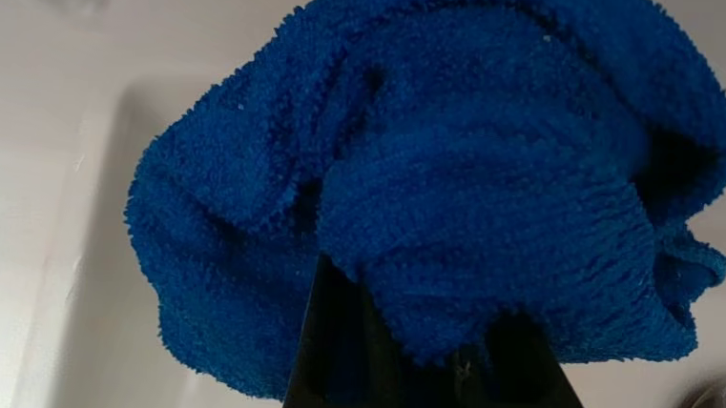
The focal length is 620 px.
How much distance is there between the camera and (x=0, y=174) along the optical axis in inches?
13.38

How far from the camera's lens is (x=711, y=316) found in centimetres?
31.1

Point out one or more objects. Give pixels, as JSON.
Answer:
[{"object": "towel", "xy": [442, 149]}]

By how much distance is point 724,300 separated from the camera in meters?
0.31

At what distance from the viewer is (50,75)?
34.9 centimetres

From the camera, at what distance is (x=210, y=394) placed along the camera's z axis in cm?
30.3
